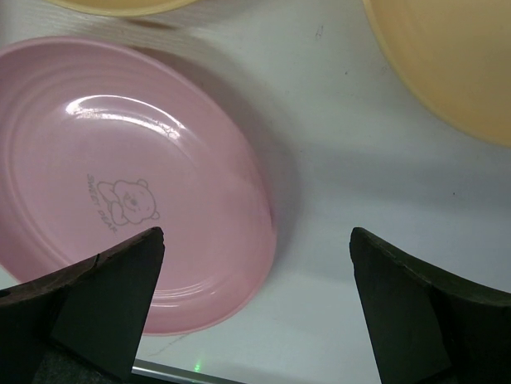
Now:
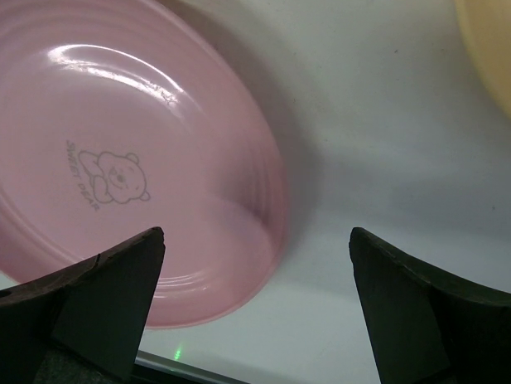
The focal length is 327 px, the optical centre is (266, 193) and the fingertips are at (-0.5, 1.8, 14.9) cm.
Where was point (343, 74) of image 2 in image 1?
[306, 95]
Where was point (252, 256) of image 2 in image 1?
[251, 258]
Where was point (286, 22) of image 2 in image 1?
[255, 61]
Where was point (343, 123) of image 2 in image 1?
[313, 135]
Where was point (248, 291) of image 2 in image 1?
[250, 290]
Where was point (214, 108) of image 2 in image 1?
[205, 134]
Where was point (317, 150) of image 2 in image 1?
[295, 160]
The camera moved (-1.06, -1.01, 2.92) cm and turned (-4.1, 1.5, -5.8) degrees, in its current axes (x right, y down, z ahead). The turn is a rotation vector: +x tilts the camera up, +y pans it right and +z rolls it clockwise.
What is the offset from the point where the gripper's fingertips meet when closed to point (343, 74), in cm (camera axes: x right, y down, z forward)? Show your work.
Same point in image 1: (306, 95)
Lens distortion: small
Without the rotation = (306, 95) rotated by (4.1, -1.5, 5.8) degrees = (309, 74)
Disparity in x = 309 - 343 = -34 px
Pixels from centre = 309 - 266 = 43 px
Depth = (focal length · move right - pixels from centre · move ahead) / disparity = (327 · (-1.06) - 43 · 2.92) / (-34) = (-346.62 - 125.56) / (-34) = -472.18 / (-34) = 13.9 cm
Right of the camera = (x - centre x) · depth / focal length = (343 - 266) · 13.9 / 327 = 3.3 cm
Down from the camera = (y - centre y) · depth / focal length = (74 - 193) · 13.9 / 327 = -5.1 cm
Offset = (right, down, depth) - fingertips = (3.3, -5.1, 13.9) - (-0.5, 1.8, 14.9) = (3.8, -6.9, -1.0) cm
Between the fingers? no
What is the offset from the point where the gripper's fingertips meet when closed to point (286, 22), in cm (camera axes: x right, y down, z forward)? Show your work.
Same point in image 1: (255, 61)
Lens distortion: small
Without the rotation = (255, 61) rotated by (4.1, -1.5, 5.8) degrees = (261, 32)
Disparity in x = 261 - 286 = -25 px
Pixels from centre = 261 - 266 = -5 px
Depth = (focal length · move right - pixels from centre · move ahead) / disparity = (327 · (-1.06) - (-5) · 2.92) / (-25) = (-346.62 - (-14.6)) / (-25) = -332.02 / (-25) = 13.3 cm
Right of the camera = (x - centre x) · depth / focal length = (286 - 266) · 13.3 / 327 = 0.8 cm
Down from the camera = (y - centre y) · depth / focal length = (22 - 193) · 13.3 / 327 = -7.0 cm
Offset = (right, down, depth) - fingertips = (0.8, -7.0, 13.3) - (-0.5, 1.8, 14.9) = (1.3, -8.8, -1.6) cm
Between the fingers? no
